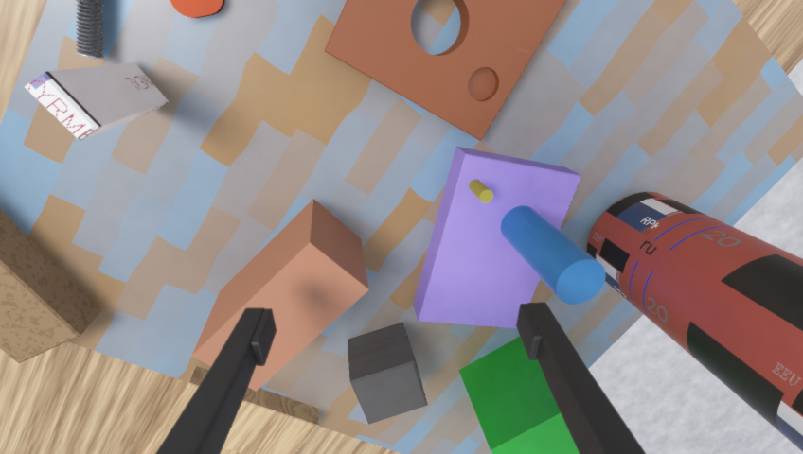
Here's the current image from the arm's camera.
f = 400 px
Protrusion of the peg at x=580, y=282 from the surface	5.1 centimeters
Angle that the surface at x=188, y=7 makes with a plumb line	90 deg
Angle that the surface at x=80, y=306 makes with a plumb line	0 deg
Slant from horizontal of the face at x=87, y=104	90 deg
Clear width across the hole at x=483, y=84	1.3 centimeters
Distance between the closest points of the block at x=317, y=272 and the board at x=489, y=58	5.8 centimeters
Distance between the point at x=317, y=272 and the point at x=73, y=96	8.7 centimeters
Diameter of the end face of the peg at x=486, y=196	0.6 centimeters
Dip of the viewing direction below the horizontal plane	64 deg
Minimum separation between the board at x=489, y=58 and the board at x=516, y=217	0.6 centimeters
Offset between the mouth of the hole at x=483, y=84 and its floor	0.4 centimeters
